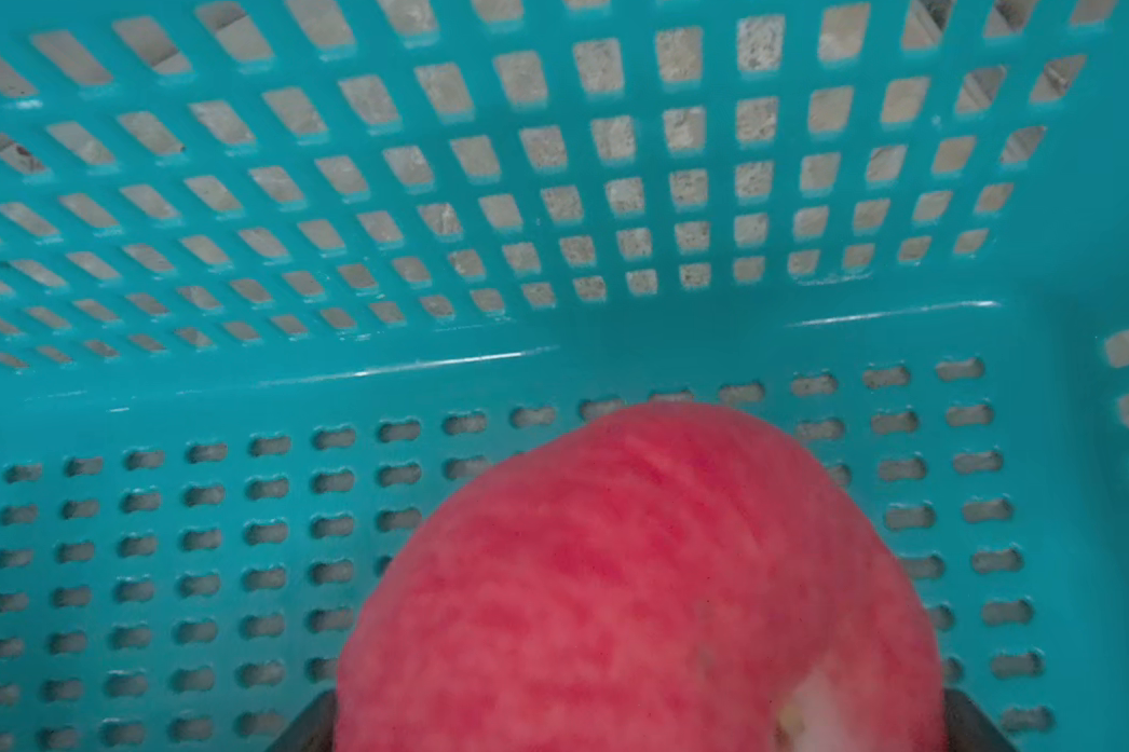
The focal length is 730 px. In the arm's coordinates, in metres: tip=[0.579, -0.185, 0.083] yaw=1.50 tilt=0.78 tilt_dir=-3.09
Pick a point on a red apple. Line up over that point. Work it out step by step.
Red apple: pixel (638, 651)
Where the gripper would land: (640, 710)
Gap right in the image ~ 0.004 m
Gap up in the image ~ 0.011 m
Image right, in the arm's axes = (cos(yaw), sin(yaw)) = (cos(1.50), sin(1.50)) = (0.071, 0.997)
Image up, in the arm's axes = (-sin(yaw), cos(yaw)) = (-0.997, 0.071)
Move = gap right * image right + gap up * image up = 0.004 * (0.071, 0.997) + 0.011 * (-0.997, 0.071) = (-0.011, 0.005) m
Target = tip + move = (0.579, -0.185) + (-0.011, 0.005) = (0.568, -0.180) m
Length of the move = sqrt((-0.011)**2 + 0.005**2) = 0.012 m
Lined up already (within 0.02 m)? 0.012 < 0.02, so yes
